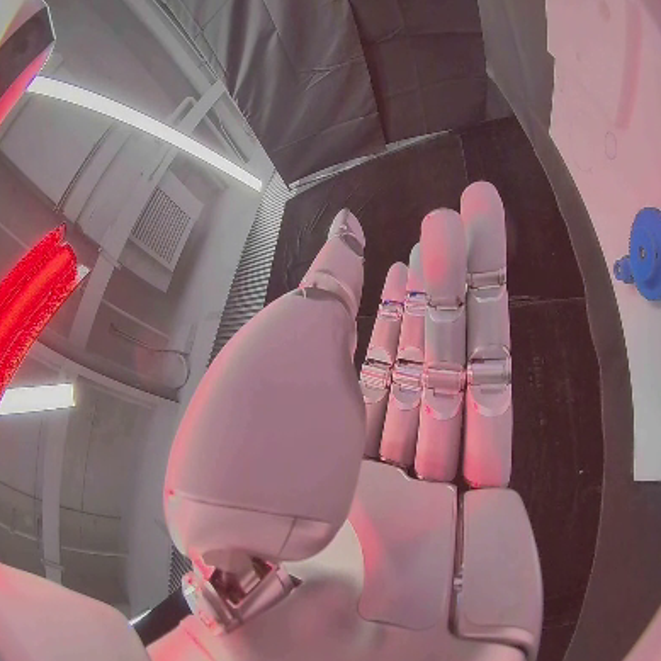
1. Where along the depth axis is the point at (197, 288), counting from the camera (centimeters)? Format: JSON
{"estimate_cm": 182.7}
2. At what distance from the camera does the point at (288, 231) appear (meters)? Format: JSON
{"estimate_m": 1.317}
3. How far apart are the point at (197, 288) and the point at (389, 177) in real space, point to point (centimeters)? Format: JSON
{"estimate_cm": 169.1}
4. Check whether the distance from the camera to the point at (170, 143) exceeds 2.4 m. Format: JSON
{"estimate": false}
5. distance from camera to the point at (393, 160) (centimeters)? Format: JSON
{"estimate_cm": 100.9}
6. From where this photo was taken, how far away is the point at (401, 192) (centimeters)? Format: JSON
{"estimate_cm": 93.3}
